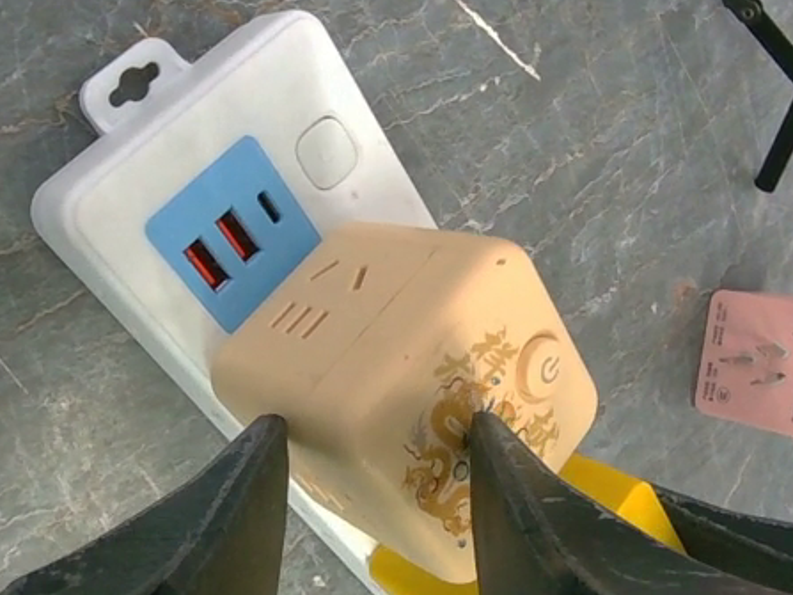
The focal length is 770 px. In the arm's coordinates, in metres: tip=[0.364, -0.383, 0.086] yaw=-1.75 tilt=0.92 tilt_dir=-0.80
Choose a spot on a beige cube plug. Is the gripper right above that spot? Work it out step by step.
Beige cube plug: at (407, 334)
Spot straight below the gripper: (374, 434)
Offset right in the image ≈ 0.000 m
Offset up in the image ≈ 0.020 m
Image right, in the arm's axes = (cos(yaw), sin(yaw)) = (cos(-1.75), sin(-1.75)) = (-0.178, -0.984)
Image up, in the arm's axes = (-sin(yaw), cos(yaw)) = (0.984, -0.178)
Move = offset right × image right + offset up × image up = 0.000 × (-0.178, -0.984) + 0.020 × (0.984, -0.178) = (0.020, -0.004) m
Goal = tip + move = (0.364, -0.383) + (0.020, -0.004) = (0.384, -0.387) m
Distance to move = √(0.020² + (-0.004)²) = 0.02040 m
Lined up (within 0.02 m)? 0.02040 ≥ 0.02, so no
